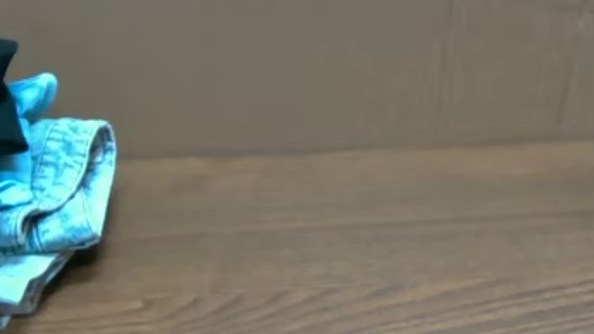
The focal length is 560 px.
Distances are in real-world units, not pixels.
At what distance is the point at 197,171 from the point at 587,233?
1.229 feet

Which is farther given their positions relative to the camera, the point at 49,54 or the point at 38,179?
the point at 49,54

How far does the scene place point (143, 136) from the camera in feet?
2.027

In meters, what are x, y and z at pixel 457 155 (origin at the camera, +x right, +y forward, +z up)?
(0.175, 0.611, 0.011)

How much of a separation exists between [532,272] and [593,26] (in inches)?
12.84

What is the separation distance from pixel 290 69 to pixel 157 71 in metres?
0.137

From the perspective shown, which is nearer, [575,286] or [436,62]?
[575,286]

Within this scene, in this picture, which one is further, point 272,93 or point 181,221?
point 272,93

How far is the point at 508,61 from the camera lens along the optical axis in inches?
23.95

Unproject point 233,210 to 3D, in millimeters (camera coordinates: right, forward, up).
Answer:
(-58, 512, -41)

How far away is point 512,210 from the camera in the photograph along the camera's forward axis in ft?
1.642

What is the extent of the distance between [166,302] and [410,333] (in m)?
0.171

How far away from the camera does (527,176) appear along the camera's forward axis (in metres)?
0.562

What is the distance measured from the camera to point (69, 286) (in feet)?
1.345

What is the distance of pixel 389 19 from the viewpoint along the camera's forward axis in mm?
582

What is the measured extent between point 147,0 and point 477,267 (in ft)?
1.302

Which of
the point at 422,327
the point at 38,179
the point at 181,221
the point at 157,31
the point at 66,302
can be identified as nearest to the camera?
the point at 422,327

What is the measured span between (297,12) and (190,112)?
153 millimetres

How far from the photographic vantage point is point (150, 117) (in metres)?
0.610

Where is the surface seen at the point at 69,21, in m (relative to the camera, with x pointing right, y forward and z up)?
(-0.224, 0.566, 0.142)

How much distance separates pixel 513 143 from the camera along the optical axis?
637mm

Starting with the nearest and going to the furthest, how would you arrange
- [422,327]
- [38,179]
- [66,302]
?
1. [422,327]
2. [66,302]
3. [38,179]

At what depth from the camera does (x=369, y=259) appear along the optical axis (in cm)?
43.3
